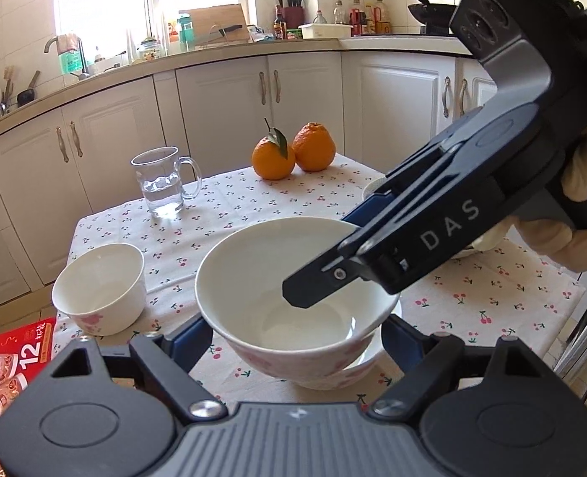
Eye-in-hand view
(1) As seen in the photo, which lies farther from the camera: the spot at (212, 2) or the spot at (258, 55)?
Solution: spot at (212, 2)
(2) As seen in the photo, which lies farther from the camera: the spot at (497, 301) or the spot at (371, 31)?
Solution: spot at (371, 31)
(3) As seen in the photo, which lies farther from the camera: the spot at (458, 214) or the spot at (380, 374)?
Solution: spot at (380, 374)
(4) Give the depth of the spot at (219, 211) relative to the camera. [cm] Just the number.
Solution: 47.4
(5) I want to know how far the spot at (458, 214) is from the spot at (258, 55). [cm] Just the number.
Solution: 128.3
